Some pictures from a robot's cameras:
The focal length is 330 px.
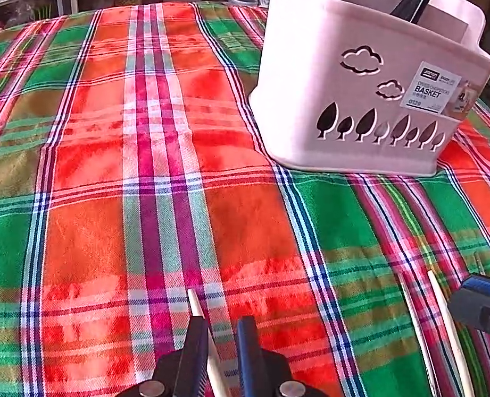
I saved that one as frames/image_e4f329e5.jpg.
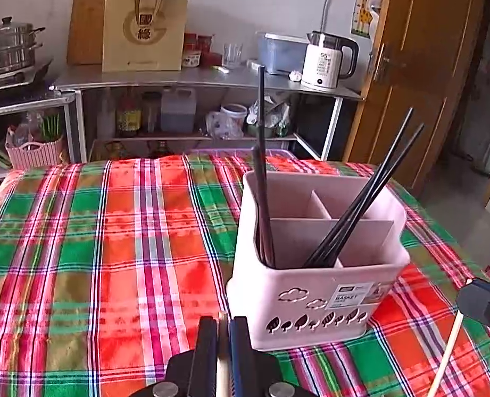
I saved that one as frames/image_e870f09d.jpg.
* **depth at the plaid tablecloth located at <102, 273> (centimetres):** 33.7
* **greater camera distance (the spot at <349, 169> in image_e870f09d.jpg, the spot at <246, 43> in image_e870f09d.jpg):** spot at <246, 43> in image_e870f09d.jpg
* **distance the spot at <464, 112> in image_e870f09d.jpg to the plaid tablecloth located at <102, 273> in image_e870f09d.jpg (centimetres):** 370.7
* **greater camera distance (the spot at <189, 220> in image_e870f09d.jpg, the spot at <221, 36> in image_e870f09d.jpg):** spot at <221, 36> in image_e870f09d.jpg
